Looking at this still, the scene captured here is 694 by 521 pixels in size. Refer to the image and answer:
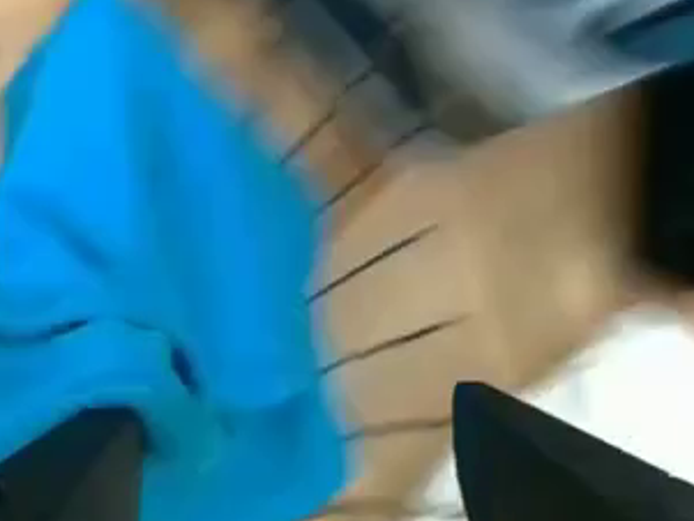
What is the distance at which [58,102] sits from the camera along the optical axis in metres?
0.16

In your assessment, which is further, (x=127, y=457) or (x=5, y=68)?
(x=5, y=68)

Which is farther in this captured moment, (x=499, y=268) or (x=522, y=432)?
(x=499, y=268)

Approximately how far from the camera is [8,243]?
0.14 m

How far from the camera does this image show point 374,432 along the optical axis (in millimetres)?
290

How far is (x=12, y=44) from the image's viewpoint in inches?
11.32

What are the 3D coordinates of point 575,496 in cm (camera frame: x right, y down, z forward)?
(2.3, 2.4, 7.8)

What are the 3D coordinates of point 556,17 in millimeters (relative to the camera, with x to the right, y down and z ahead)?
(50, -59, 192)

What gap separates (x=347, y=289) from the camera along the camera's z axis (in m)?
0.30

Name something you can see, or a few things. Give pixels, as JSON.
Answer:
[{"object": "blue cloth", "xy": [121, 307]}]

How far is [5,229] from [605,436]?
0.25m

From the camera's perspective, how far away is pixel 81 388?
129mm

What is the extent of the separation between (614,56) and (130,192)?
0.401ft

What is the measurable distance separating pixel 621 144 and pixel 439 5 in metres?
0.18

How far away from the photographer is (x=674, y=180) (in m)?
0.33

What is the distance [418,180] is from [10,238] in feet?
0.67

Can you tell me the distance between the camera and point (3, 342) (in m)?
0.13
